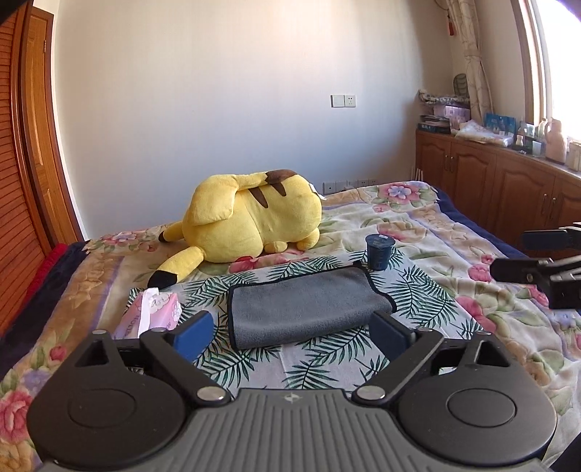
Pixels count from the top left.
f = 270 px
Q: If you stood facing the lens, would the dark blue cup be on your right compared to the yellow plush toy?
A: no
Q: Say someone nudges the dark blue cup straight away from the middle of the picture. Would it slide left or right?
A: right
